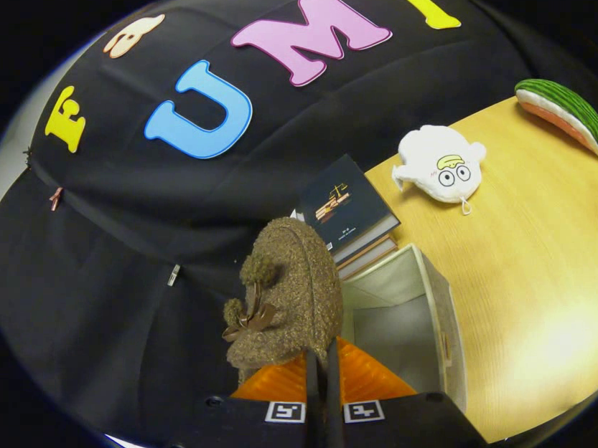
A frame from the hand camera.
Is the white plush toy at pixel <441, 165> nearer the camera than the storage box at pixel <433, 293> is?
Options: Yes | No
No
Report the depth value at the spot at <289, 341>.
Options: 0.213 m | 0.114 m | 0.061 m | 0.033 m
0.114 m
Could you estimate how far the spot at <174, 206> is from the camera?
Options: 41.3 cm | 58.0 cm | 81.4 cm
81.4 cm
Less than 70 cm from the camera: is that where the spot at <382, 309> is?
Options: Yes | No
Yes
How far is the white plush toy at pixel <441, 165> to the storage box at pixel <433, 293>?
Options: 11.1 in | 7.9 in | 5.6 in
11.1 in
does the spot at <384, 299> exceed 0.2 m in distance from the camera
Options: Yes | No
Yes
